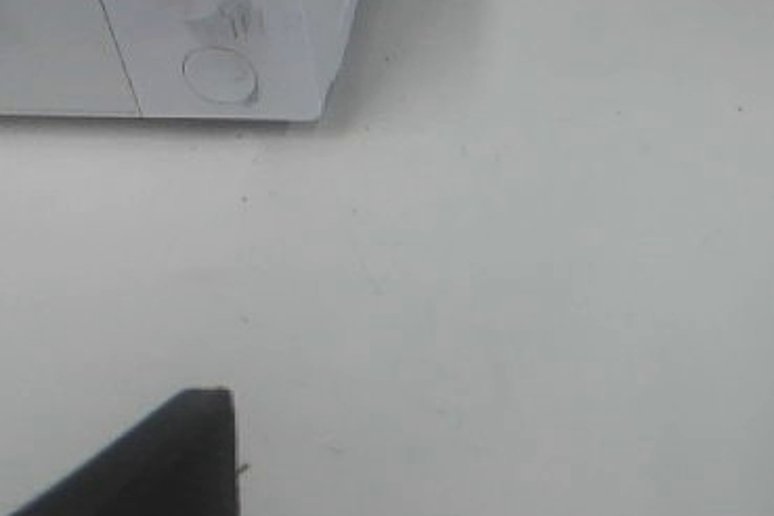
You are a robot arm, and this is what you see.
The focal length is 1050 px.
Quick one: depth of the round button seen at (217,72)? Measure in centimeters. ~52 cm.
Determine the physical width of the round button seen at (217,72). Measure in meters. ~0.04 m.
